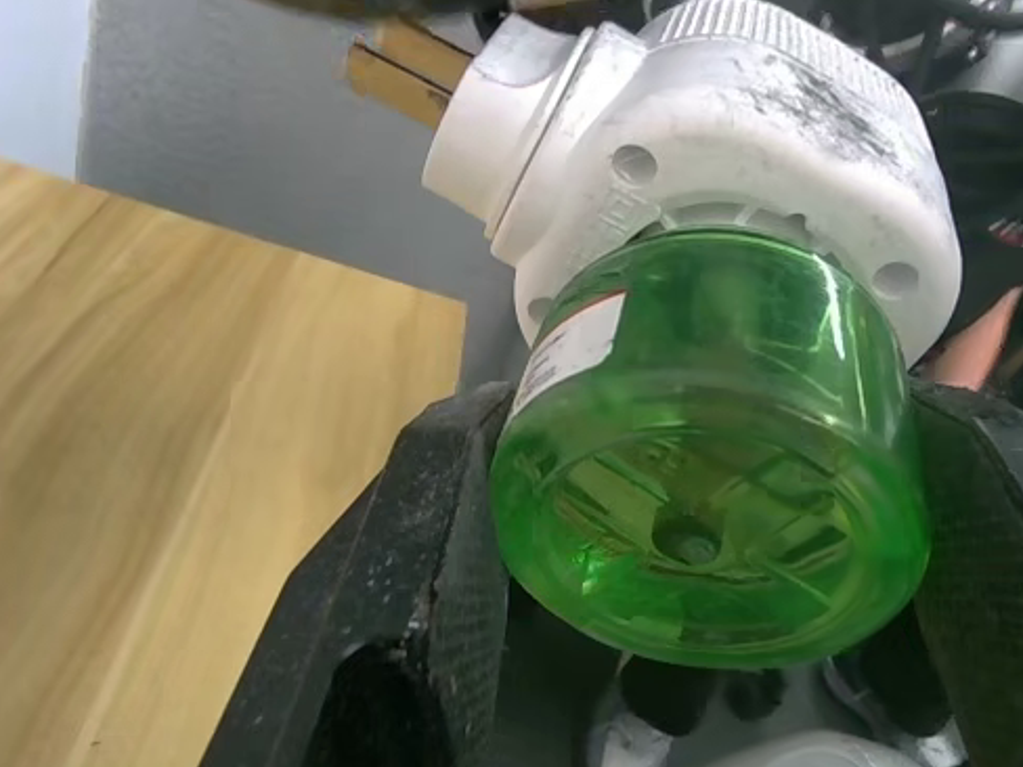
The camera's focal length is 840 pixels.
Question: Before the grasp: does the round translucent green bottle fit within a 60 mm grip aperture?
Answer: yes

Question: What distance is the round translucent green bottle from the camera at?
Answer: 78 mm

